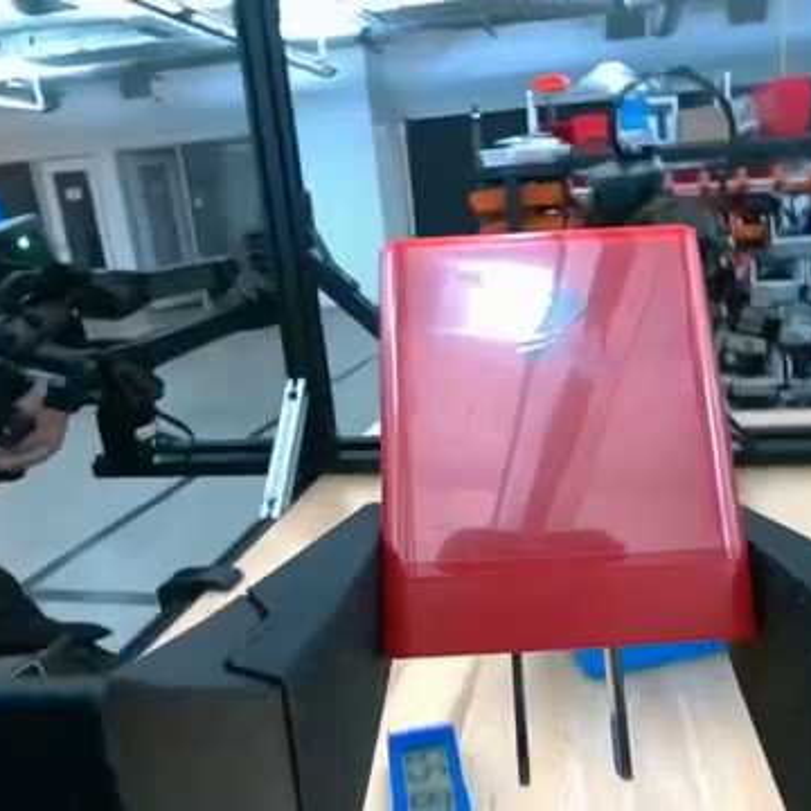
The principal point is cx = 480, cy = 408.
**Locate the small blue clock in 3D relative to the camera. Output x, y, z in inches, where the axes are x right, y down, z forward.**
-1.1, 6.9, 13.6

